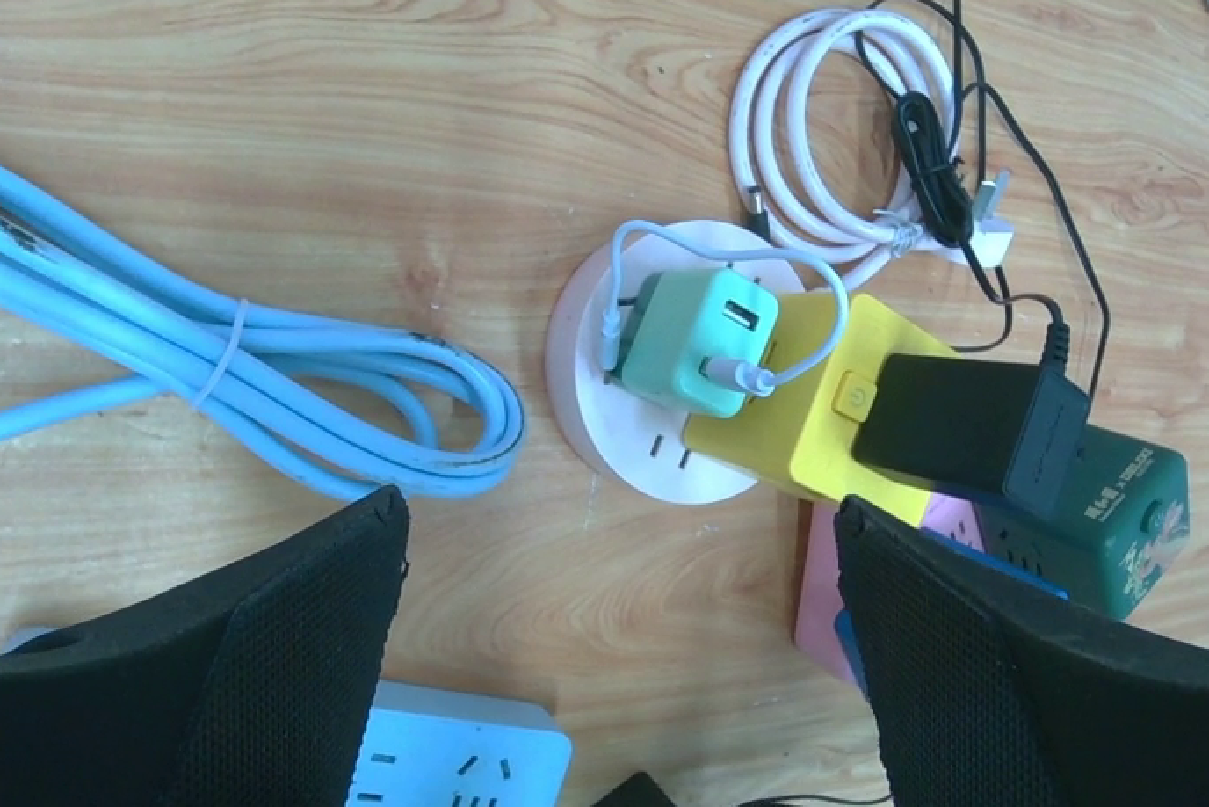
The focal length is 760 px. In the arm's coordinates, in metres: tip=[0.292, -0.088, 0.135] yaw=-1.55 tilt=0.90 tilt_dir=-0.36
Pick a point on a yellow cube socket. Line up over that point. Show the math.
Yellow cube socket: at (789, 435)
Going straight down, the gripper lands at: (482, 443)
Gap right in the picture ≈ 0.074 m
Gap up in the picture ≈ 0.006 m
Picture right, in the arm's axes = (cos(yaw), sin(yaw)) = (cos(-1.55), sin(-1.55)) = (0.021, -1.000)
Picture up, in the arm's axes = (-sin(yaw), cos(yaw)) = (1.000, 0.021)
Move = gap right × picture right + gap up × picture up = 0.074 × (0.021, -1.000) + 0.006 × (1.000, 0.021) = (0.008, -0.074) m
New position = tip + move = (0.292, -0.088) + (0.008, -0.074) = (0.300, -0.162) m
Distance to move = √(0.008² + (-0.074)²) = 0.074 m
Lined up already (within 0.02 m)? 0.074 ≥ 0.02, so no
